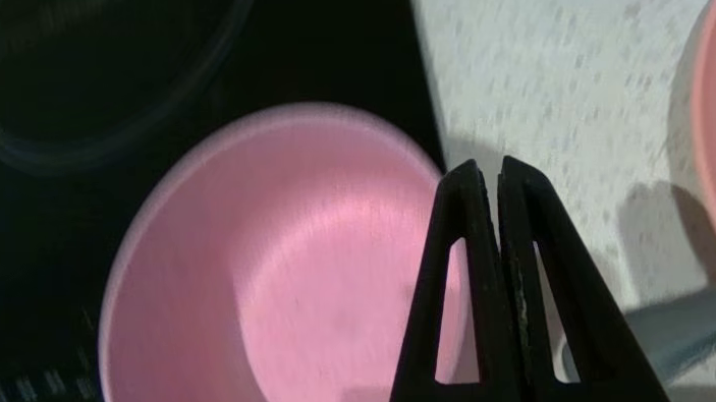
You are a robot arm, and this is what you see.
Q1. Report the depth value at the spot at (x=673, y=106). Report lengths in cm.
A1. 20.6 cm.

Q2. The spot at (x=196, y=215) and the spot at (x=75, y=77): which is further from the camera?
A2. The spot at (x=75, y=77).

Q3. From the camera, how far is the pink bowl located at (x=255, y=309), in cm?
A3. 23.6 cm.

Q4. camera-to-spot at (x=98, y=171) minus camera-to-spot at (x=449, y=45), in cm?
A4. 5.8 cm.

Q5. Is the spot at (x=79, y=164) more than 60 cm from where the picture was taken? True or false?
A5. False.

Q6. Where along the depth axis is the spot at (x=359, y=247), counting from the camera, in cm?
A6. 22.6 cm.

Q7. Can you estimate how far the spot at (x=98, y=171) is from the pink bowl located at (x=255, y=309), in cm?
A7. 12.3 cm.

